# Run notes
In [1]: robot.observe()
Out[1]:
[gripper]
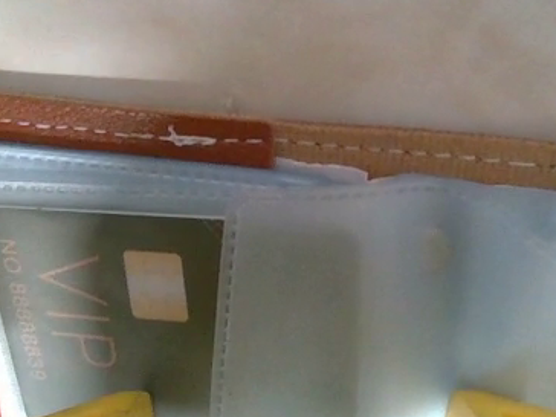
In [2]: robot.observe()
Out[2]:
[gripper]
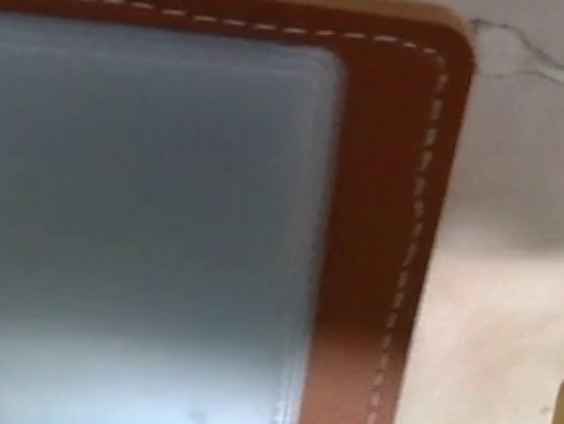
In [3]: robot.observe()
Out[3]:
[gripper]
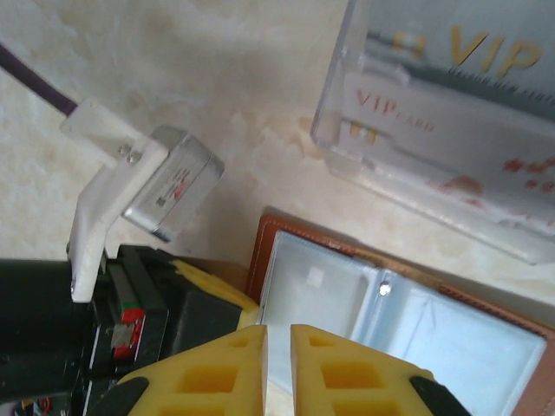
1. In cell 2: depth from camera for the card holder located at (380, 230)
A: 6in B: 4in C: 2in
B
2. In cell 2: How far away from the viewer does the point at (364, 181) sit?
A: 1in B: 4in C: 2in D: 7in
B
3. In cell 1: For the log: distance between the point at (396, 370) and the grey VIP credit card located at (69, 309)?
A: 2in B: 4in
A
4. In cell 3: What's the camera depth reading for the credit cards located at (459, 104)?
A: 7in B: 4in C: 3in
B
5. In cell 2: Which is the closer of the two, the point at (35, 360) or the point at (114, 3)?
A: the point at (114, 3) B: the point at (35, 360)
A
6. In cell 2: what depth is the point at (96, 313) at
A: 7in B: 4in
B
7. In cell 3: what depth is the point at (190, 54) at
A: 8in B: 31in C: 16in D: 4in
A
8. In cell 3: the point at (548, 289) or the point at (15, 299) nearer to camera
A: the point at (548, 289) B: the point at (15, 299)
B
